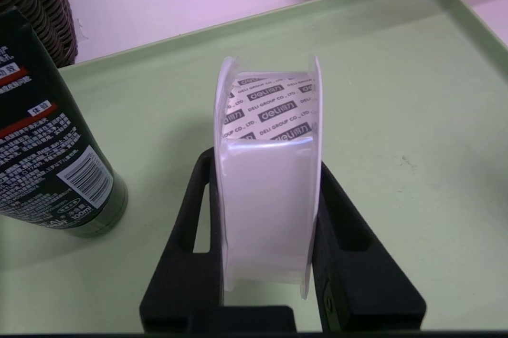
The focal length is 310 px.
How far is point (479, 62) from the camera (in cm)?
23.5
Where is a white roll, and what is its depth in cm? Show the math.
Pixel: (268, 102)
Opposite edges: (264, 280), (269, 72)
Span in the image = √((269 − 264)² + (280 − 72)²) = 208 px
Actual span ≈ 10.3 cm
Distance from the camera = focal length × actual span ÷ span in the image = 310 × 10.3 ÷ 208 = 15.4 cm
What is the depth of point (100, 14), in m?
0.285
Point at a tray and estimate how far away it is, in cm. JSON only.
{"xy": [432, 139], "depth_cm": 21.0}
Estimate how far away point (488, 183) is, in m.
0.195
